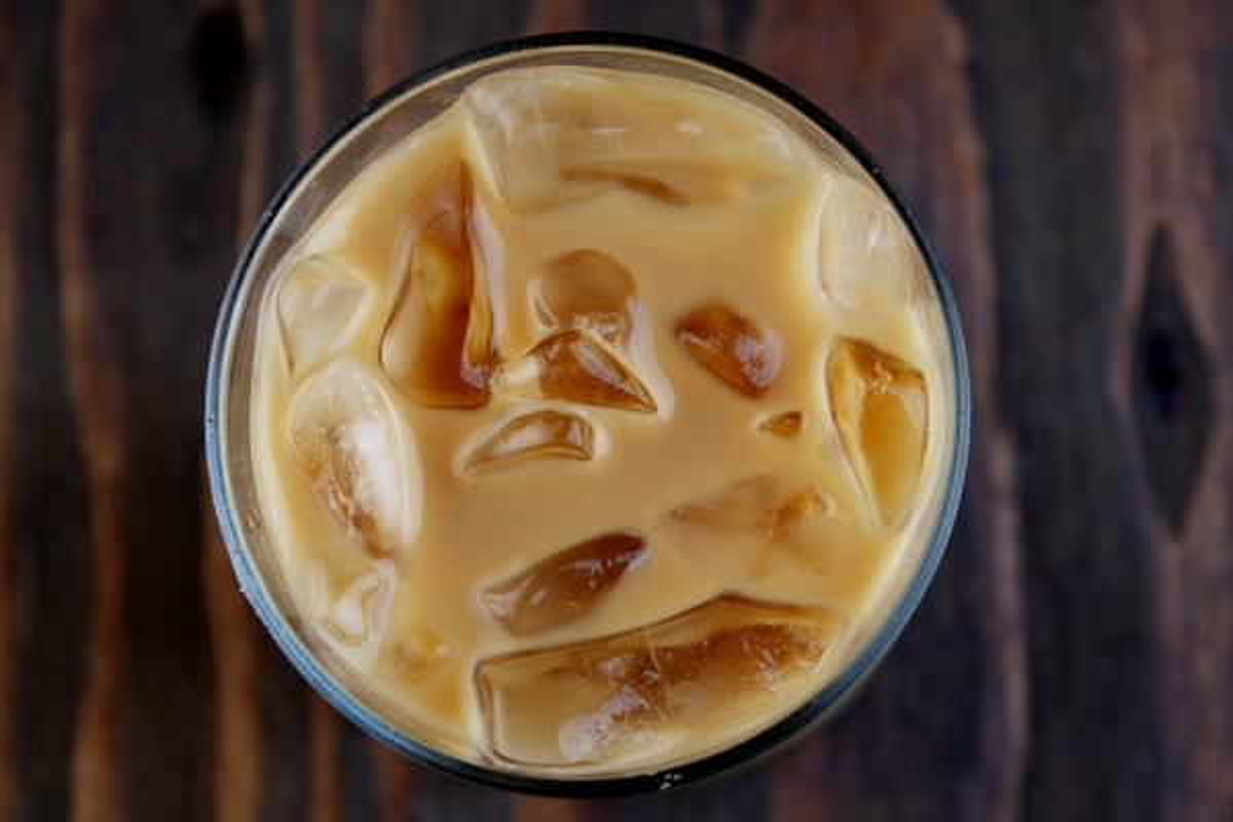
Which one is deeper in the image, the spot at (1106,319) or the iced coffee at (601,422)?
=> the spot at (1106,319)
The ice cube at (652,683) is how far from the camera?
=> 24.8 centimeters
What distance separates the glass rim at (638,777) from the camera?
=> 25.0 centimeters
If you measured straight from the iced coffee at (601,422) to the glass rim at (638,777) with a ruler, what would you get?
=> 3.9 centimeters
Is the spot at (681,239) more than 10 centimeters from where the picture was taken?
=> yes
